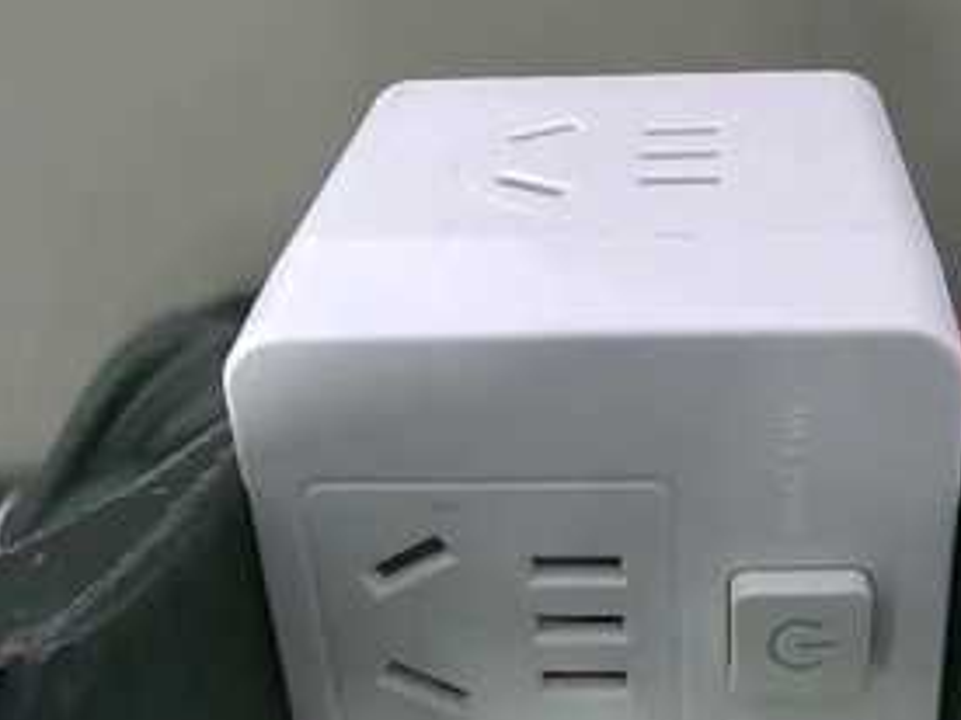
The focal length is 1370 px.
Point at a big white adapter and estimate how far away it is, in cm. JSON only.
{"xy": [597, 366], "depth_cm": 10.4}
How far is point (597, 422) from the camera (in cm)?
10.6
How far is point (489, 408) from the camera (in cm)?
10.6
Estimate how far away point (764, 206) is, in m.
0.12
